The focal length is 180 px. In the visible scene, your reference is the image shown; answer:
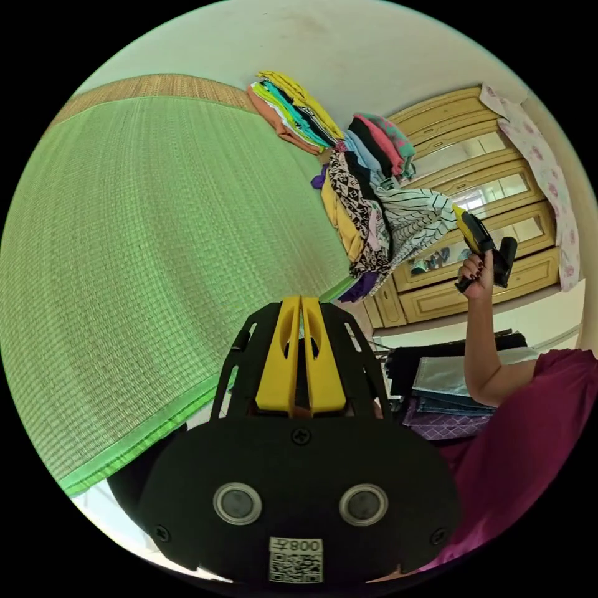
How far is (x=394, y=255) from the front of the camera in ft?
2.049

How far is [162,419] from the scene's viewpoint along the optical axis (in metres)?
0.125

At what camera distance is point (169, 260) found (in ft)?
0.573

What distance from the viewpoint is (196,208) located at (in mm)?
211

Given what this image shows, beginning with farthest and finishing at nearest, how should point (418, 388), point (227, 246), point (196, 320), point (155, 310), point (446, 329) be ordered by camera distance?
point (446, 329) → point (418, 388) → point (227, 246) → point (196, 320) → point (155, 310)

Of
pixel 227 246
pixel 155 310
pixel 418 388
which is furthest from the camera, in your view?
pixel 418 388

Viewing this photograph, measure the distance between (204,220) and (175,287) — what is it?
0.113m

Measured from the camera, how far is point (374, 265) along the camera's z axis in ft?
1.755

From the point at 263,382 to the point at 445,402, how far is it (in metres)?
0.817

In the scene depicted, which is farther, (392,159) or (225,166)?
(392,159)

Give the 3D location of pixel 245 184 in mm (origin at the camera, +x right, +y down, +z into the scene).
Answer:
(-114, -237, 288)

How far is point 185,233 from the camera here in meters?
0.196

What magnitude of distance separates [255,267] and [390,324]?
177.0 centimetres

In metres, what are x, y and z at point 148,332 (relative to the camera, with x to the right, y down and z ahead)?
(-0.165, 0.031, 0.143)

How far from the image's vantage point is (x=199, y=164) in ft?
0.714

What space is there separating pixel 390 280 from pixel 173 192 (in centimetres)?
163.4

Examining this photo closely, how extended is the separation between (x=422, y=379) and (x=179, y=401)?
0.874 meters

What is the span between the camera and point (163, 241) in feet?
0.562

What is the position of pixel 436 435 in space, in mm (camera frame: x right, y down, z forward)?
(542, 529, 461)

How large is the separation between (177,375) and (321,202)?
0.547 meters

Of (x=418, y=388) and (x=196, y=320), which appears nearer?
(x=196, y=320)

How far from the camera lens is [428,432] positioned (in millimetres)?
478

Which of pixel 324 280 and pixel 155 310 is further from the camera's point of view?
pixel 324 280
